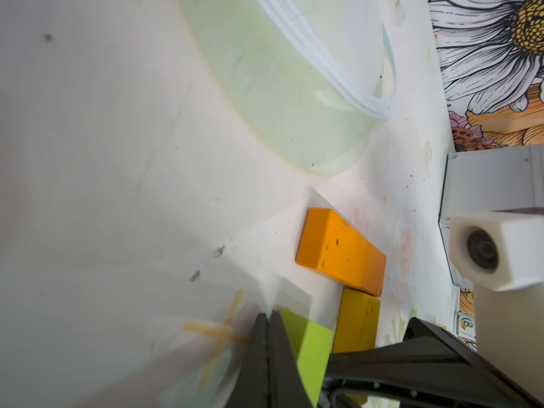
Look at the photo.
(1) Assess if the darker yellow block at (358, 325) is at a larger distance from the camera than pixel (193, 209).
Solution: yes
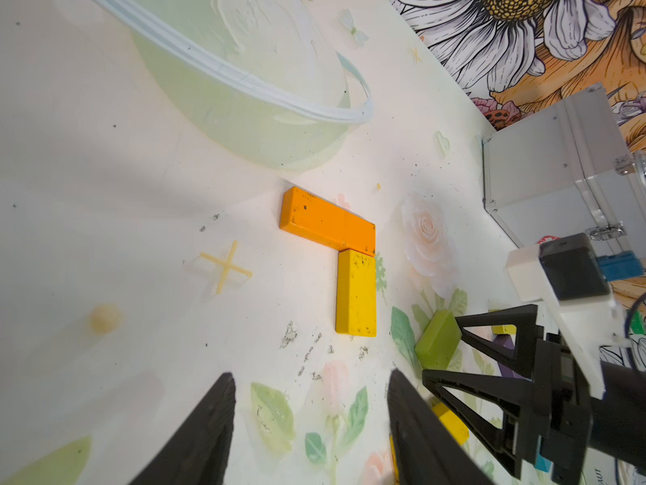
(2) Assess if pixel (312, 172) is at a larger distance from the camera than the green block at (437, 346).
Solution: no
